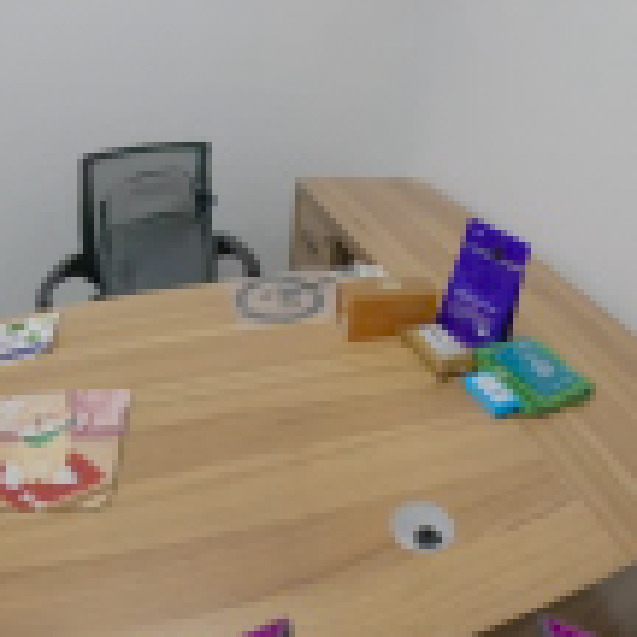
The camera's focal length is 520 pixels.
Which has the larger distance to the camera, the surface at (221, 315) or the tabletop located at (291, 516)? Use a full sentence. Of the surface at (221, 315) and the tabletop located at (291, 516), the one farther from the camera is the surface at (221, 315).
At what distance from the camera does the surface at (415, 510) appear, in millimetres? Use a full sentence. The surface at (415, 510) appears at a camera distance of 525 mm.
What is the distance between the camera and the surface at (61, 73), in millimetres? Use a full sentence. The surface at (61, 73) sits 1528 mm from the camera.
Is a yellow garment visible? nope
